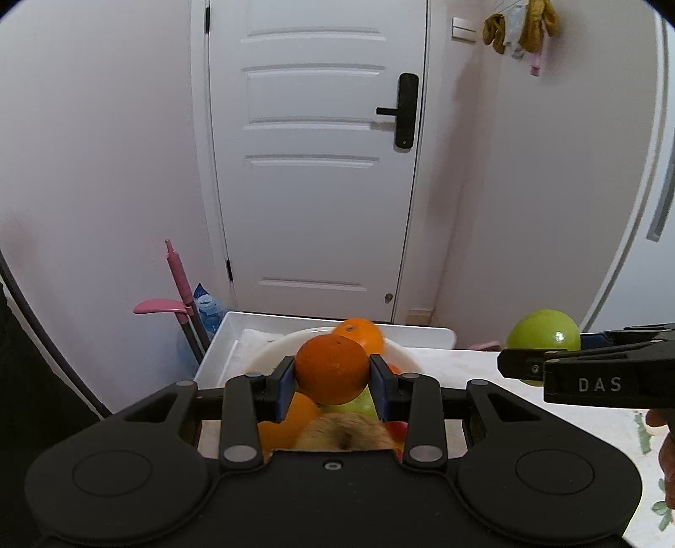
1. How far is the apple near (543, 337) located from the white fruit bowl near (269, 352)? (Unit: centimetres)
24.8
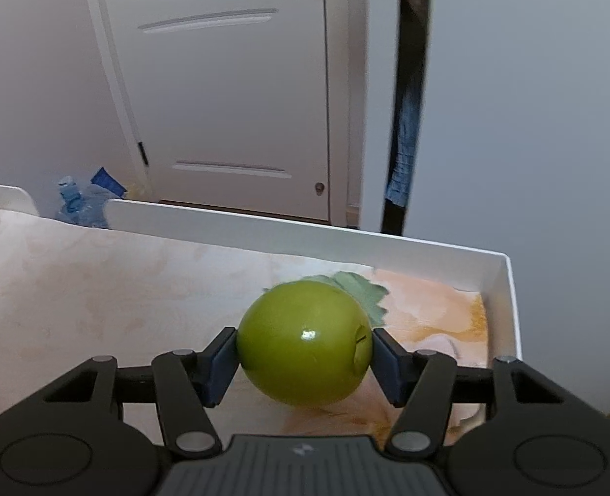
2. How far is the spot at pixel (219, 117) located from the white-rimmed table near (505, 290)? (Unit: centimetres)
115.3
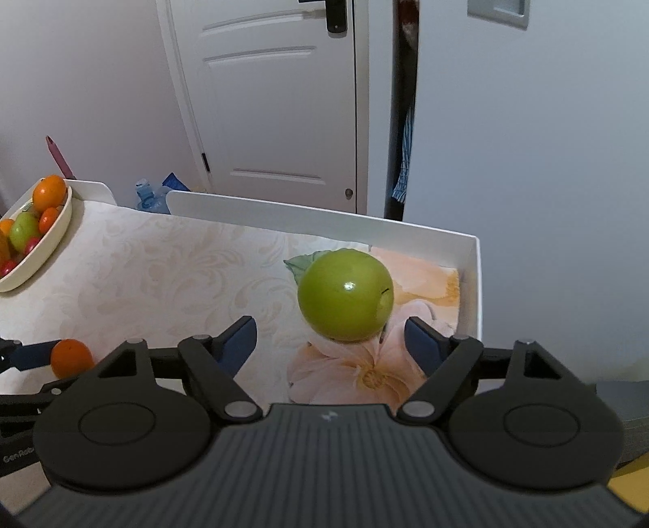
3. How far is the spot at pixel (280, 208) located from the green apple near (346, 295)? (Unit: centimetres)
9.7
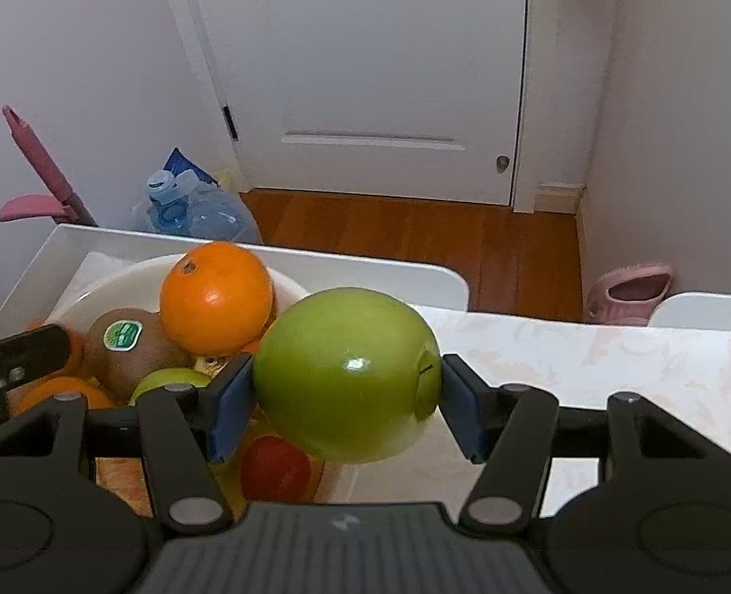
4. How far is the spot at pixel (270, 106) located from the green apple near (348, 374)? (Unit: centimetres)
123.5
